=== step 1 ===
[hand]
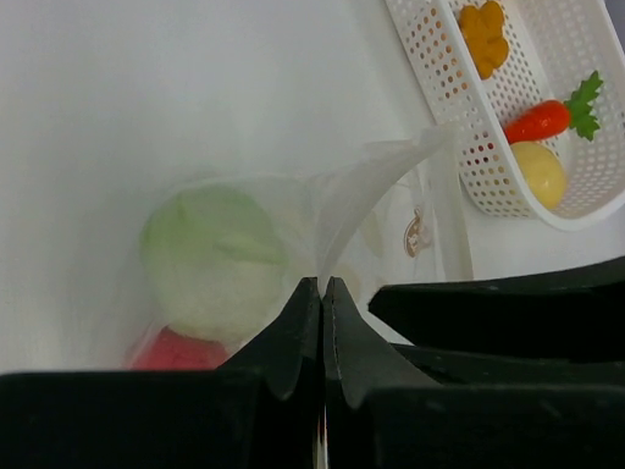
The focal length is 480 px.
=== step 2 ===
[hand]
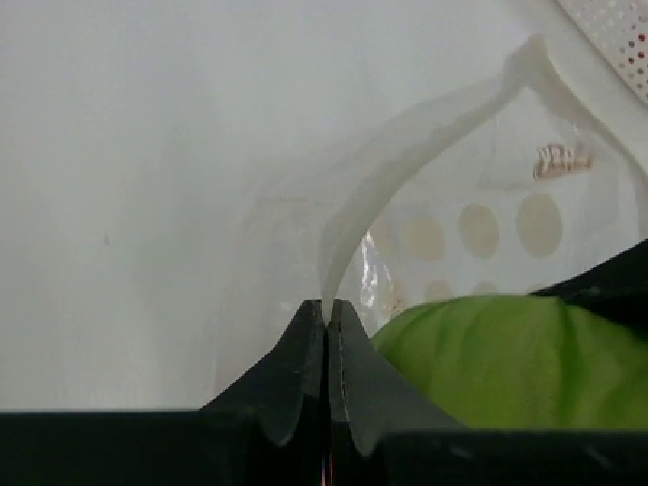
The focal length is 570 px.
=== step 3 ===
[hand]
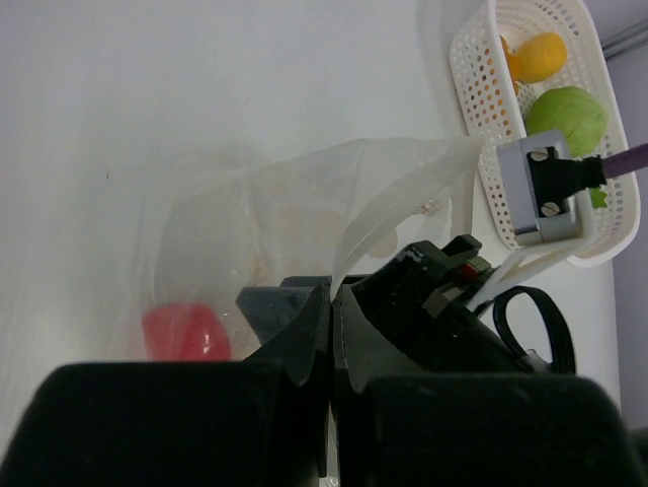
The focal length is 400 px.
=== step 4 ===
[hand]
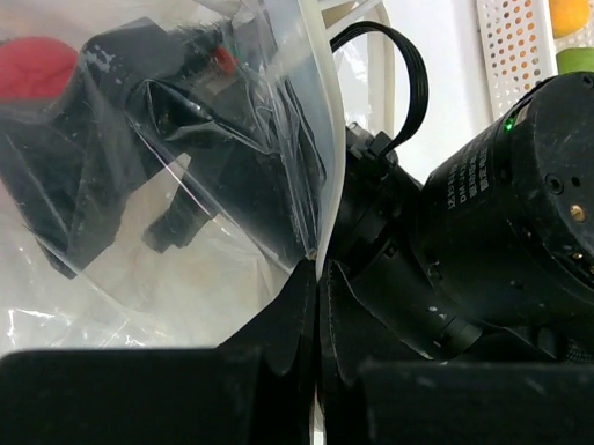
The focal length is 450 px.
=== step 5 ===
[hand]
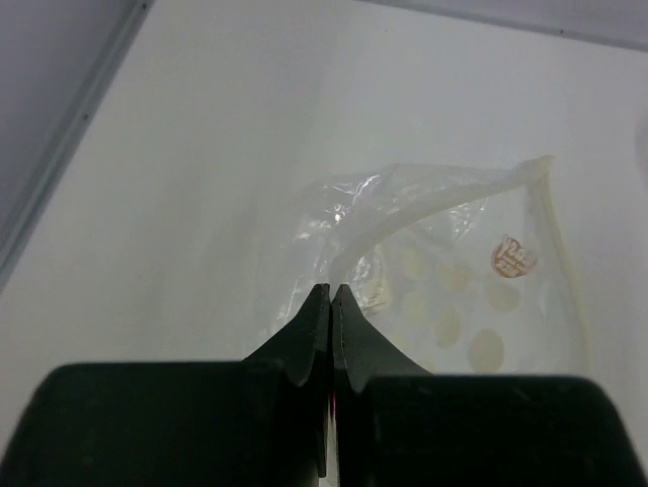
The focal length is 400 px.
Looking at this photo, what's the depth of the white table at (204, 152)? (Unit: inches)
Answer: Roughly 18.4 inches.
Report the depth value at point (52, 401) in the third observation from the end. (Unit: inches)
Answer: Roughly 1.3 inches.
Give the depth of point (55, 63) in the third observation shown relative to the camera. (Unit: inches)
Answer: Roughly 11.1 inches.
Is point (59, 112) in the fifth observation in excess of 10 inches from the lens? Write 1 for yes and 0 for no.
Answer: 1
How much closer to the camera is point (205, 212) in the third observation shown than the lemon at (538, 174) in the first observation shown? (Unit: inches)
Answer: 4.4 inches.
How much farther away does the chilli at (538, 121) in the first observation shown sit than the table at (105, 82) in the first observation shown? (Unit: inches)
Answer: Roughly 6.0 inches.
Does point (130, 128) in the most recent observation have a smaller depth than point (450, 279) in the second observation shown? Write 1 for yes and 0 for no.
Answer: 0
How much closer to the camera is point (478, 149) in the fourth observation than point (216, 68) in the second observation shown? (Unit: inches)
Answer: 11.2 inches.
